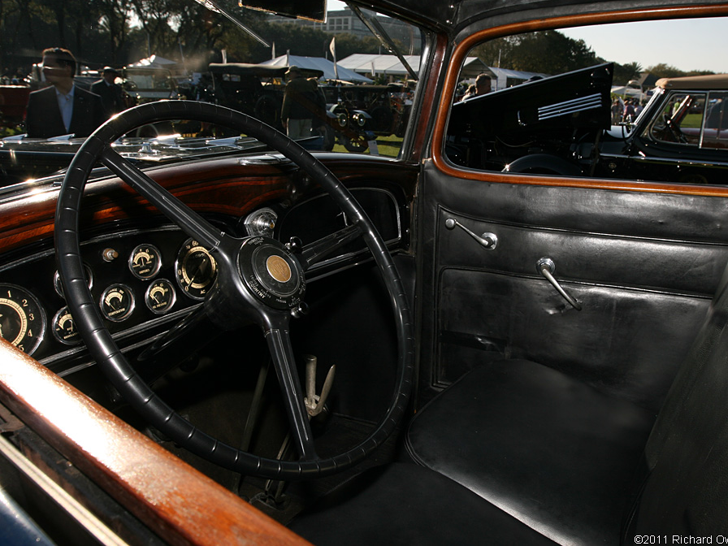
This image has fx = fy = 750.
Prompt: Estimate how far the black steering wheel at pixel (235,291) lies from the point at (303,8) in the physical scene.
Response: 16.5 inches

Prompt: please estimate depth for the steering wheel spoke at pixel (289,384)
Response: 31.0 inches

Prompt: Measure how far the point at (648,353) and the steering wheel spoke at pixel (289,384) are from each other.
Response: 22.1 inches

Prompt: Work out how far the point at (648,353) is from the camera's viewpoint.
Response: 43.1 inches

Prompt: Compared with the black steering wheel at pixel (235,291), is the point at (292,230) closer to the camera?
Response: no

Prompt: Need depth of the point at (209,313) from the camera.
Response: 31.6 inches

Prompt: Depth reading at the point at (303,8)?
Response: 38.9 inches

